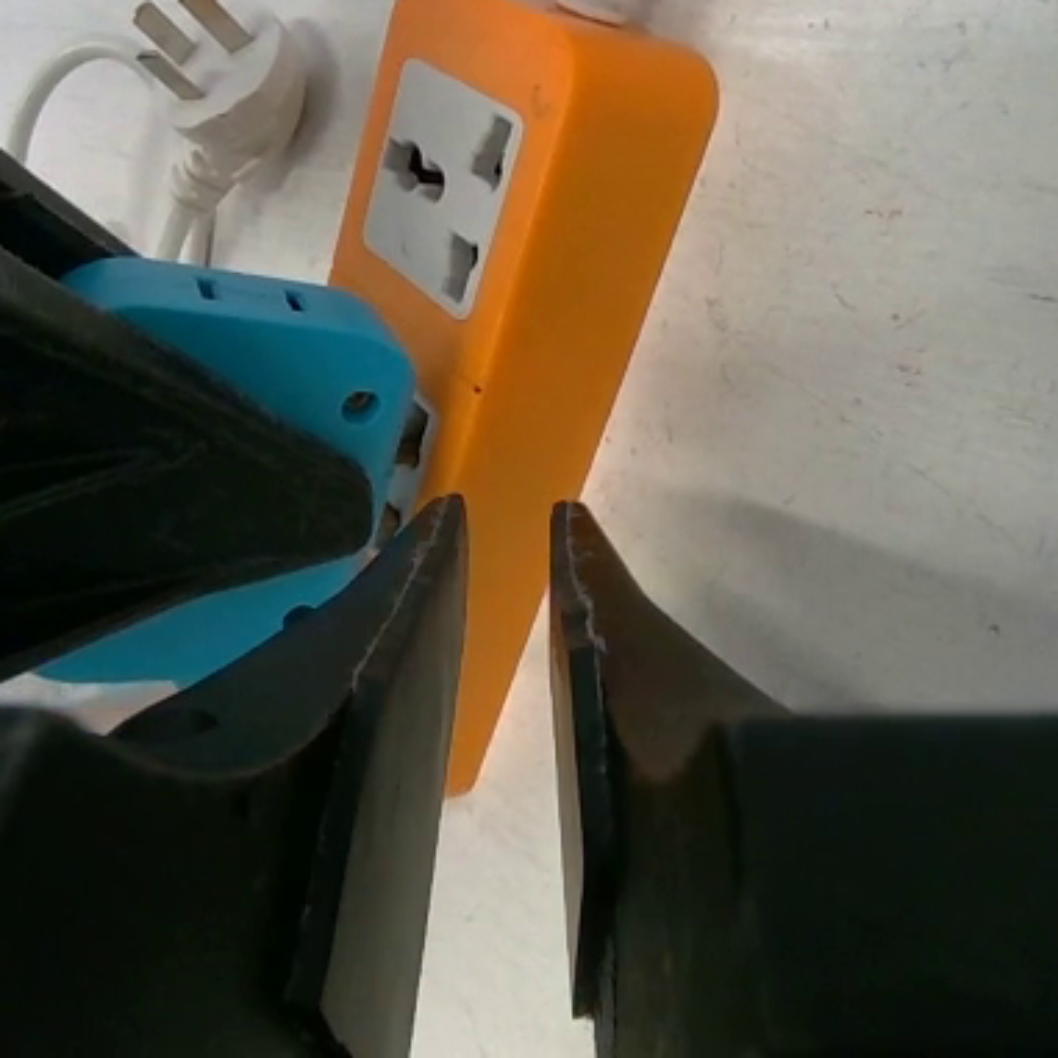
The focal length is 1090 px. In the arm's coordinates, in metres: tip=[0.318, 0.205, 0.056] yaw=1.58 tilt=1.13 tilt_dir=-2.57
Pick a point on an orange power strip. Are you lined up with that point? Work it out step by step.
Orange power strip: at (534, 134)
Going straight down, the gripper lands at: (704, 508)
Error right in the image ~ -0.004 m
Error up in the image ~ 0.056 m
Image right, in the arm's axes = (cos(yaw), sin(yaw)) = (cos(1.58), sin(1.58)) = (-0.009, 1.000)
Image up, in the arm's axes = (-sin(yaw), cos(yaw)) = (-1.000, -0.009)
Move = error right * image right + error up * image up = -0.004 * (-0.009, 1.000) + 0.056 * (-1.000, -0.009) = (-0.056, -0.005) m
Goal = tip + move = (0.318, 0.205) + (-0.056, -0.005) = (0.262, 0.200) m
Length of the move = sqrt((-0.056)**2 + (-0.005)**2) = 0.056 m
Lined up (within 0.02 m)? 0.056 >= 0.02, so no
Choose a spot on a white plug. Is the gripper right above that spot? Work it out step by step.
White plug: at (237, 84)
Going straight down, the gripper lands at: (704, 508)
Error right in the image ~ -0.112 m
Error up in the image ~ 0.086 m
Image right, in the arm's axes = (cos(yaw), sin(yaw)) = (cos(1.58), sin(1.58)) = (-0.009, 1.000)
Image up, in the arm's axes = (-sin(yaw), cos(yaw)) = (-1.000, -0.009)
Move = error right * image right + error up * image up = -0.112 * (-0.009, 1.000) + 0.086 * (-1.000, -0.009) = (-0.085, -0.113) m
Goal = tip + move = (0.318, 0.205) + (-0.085, -0.113) = (0.233, 0.092) m
Length of the move = sqrt((-0.085)**2 + (-0.113)**2) = 0.141 m
Lined up (within 0.02 m)? 0.141 >= 0.02, so no
